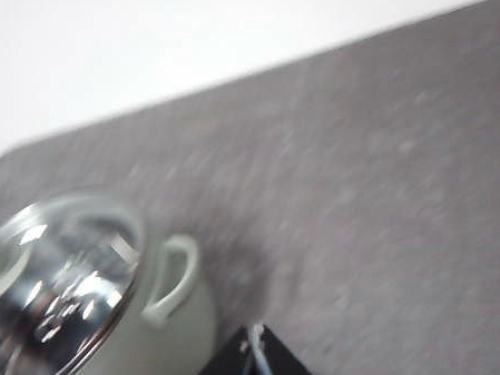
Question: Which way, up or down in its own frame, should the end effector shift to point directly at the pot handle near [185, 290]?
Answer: down

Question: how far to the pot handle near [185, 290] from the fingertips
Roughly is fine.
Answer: ~23 centimeters

